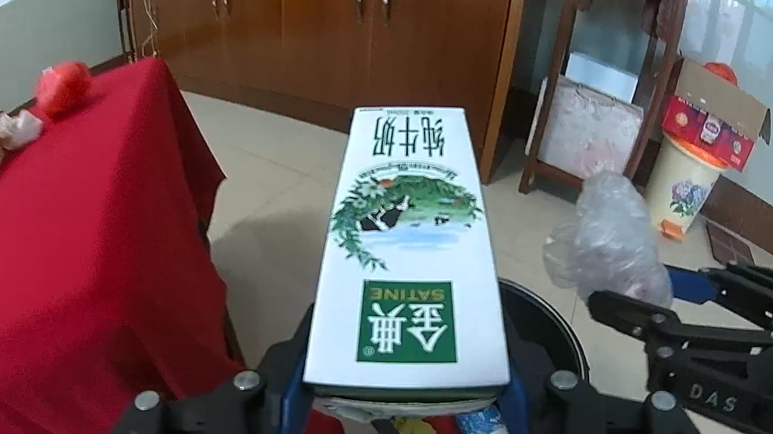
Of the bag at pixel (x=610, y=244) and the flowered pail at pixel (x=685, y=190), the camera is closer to the bag.
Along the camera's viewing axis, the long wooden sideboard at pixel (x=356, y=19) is 91.7 cm out.
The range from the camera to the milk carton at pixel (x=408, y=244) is 10.8 cm.
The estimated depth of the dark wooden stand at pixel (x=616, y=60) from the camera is 94.5 cm.
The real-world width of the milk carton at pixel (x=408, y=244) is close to 5.2 cm.
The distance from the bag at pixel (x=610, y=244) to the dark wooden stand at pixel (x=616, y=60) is 115.8 cm.
